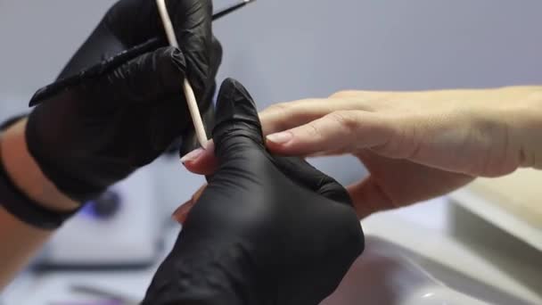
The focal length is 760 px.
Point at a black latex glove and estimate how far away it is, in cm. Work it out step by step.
Location: (108, 120)
Edge pixels: (40, 167), (184, 67)
Size in the image = √((184 − 40)² + (167 − 67)²) = 175 px
Physical size ≈ 10.0 cm
Depth = focal length × physical size ÷ size in the image = 760 × 10.0 ÷ 175 = 43.4 cm
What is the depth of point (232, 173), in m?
0.32
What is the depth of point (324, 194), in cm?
33.3
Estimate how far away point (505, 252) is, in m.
0.44
